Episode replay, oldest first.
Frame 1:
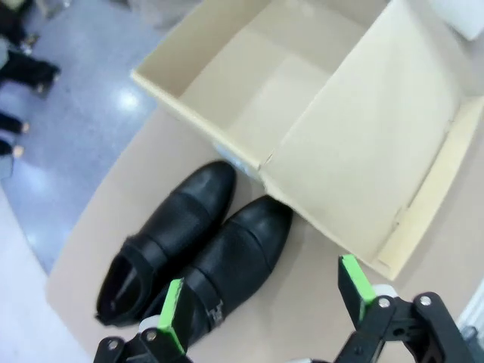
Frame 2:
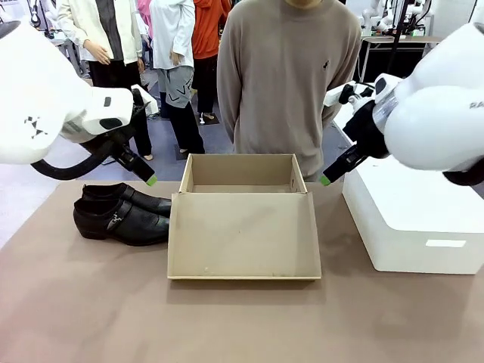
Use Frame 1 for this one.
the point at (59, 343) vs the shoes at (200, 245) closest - the shoes at (200, 245)
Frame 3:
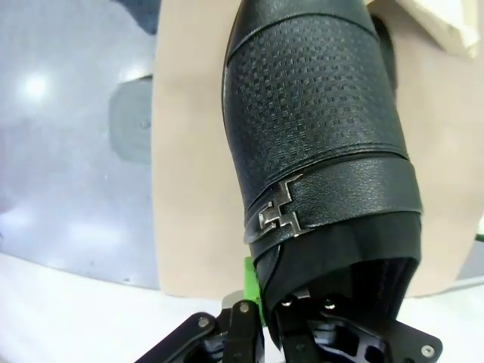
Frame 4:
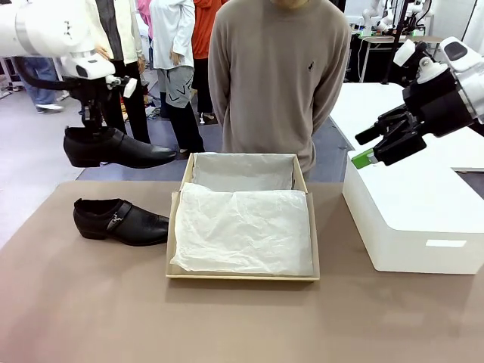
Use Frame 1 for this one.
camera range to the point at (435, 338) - 6.4cm
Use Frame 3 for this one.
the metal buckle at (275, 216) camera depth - 10.4cm
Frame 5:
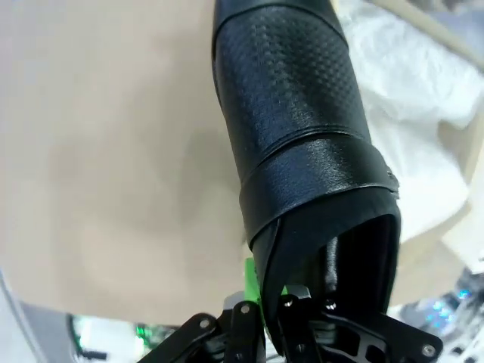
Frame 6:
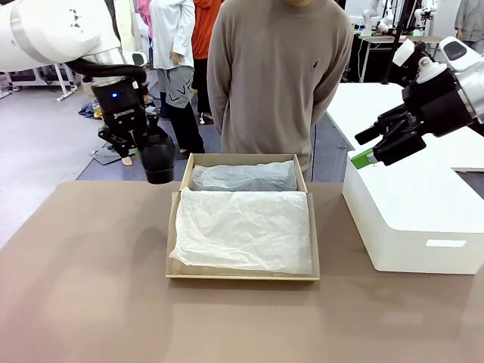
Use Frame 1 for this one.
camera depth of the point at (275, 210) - 34.7cm
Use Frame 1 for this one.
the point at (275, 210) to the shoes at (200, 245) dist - 10.6cm
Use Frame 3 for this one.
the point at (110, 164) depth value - 120.0cm
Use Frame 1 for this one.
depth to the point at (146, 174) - 41.2cm
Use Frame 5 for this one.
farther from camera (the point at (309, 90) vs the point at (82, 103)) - the point at (82, 103)
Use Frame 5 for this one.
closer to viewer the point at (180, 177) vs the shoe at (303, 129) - the shoe at (303, 129)
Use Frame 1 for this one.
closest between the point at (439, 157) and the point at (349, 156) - the point at (349, 156)
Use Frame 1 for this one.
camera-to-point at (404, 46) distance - 27.8cm
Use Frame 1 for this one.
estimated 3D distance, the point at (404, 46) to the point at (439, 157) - 17.5cm
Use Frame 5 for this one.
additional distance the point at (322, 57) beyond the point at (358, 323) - 2.1cm
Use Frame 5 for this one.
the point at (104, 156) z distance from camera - 33.1cm
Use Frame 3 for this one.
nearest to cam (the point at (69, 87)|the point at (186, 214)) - the point at (186, 214)
